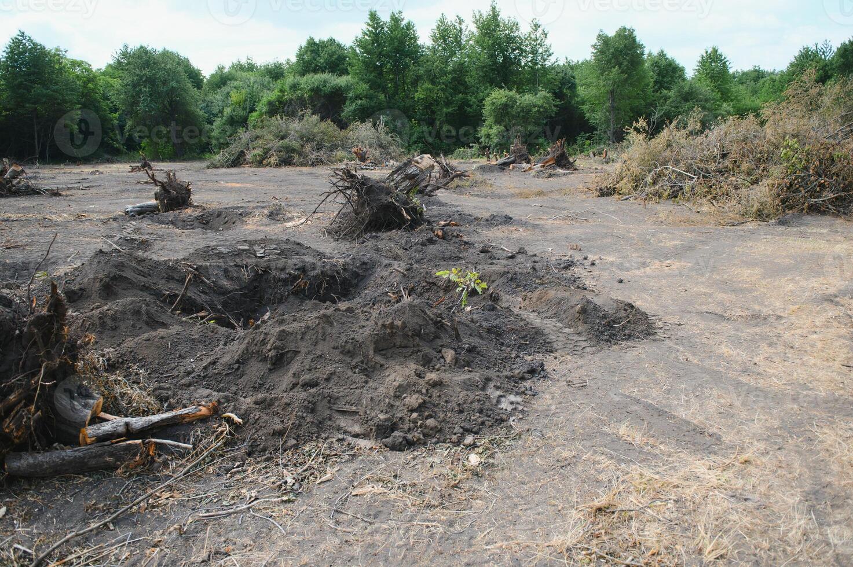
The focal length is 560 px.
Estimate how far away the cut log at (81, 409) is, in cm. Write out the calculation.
Endpoints: (78, 376), (78, 443)
True size ≈ 35.8 cm
Size in the image = 443 - 376 = 67 px
Distance from the camera = focal length * true size / size in the image = 560 * 35.8 / 67 = 299.2 cm
